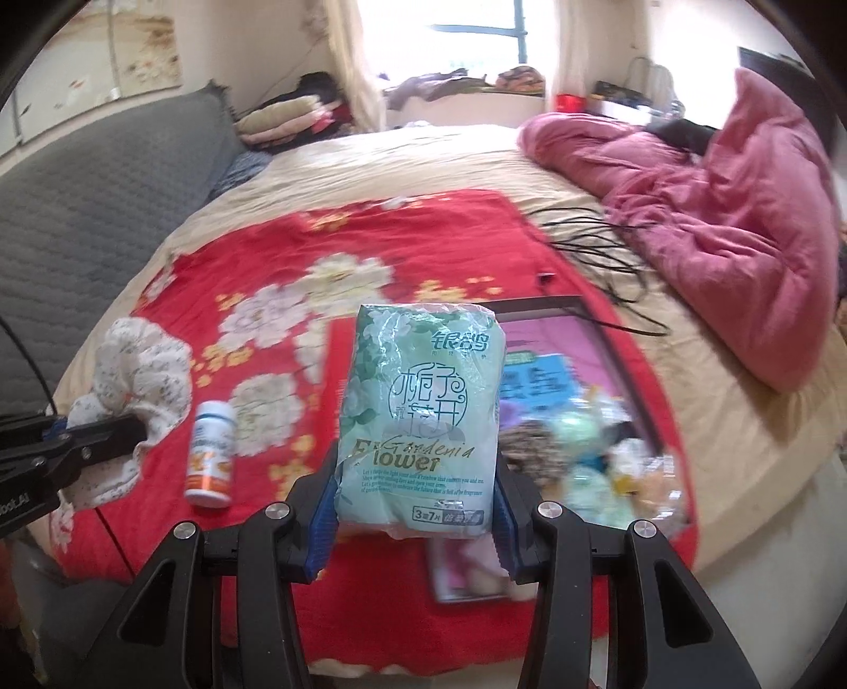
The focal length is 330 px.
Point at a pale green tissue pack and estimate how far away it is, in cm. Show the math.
Location: (423, 408)
Endpoints: (341, 412), (498, 425)
Span in the image = √((498 - 341)² + (425 - 412)²) = 158 px
Actual span ≈ 5.0 cm
Depth = focal length × actual span / span in the image = 330 × 5.0 / 158 = 10.4 cm
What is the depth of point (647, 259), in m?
0.47
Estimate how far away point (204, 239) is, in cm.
72.1
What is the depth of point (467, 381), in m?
0.10
